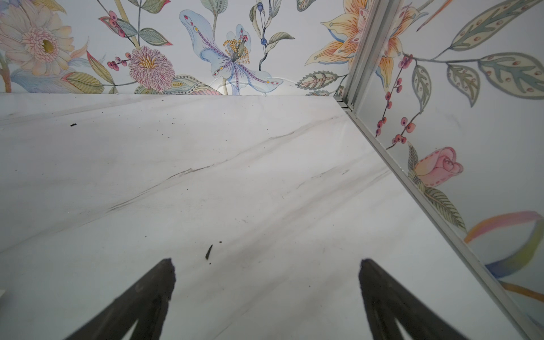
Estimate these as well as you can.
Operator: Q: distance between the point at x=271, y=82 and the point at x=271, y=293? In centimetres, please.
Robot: Just about 41.7 centimetres.
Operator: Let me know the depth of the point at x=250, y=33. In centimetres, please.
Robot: The camera is 40.1 centimetres from the point at x=250, y=33.
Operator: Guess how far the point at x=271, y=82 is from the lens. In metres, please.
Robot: It's 0.466 metres away.
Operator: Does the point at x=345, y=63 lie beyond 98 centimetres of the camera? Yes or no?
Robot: no
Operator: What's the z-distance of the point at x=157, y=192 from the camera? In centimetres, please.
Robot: It's roughly 22.6 centimetres from the lens.
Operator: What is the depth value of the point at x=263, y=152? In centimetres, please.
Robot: 29.2 centimetres or so.
